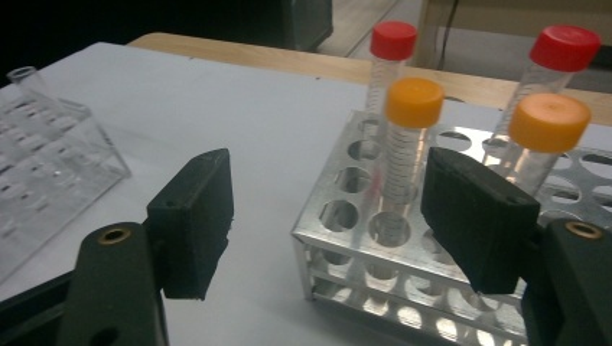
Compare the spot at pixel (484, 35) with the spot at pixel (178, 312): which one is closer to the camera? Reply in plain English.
I'd say the spot at pixel (178, 312).
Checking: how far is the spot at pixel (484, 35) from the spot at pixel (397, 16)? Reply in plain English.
approx 24.8 in
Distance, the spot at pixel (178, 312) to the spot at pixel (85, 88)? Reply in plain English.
About 14.1 in, straight-line.
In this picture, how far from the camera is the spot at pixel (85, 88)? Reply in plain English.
I'd estimate 16.1 in.
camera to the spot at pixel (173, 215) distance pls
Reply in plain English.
Somewhere near 2.7 in.
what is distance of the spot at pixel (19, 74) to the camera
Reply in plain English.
It's 8.1 in away.
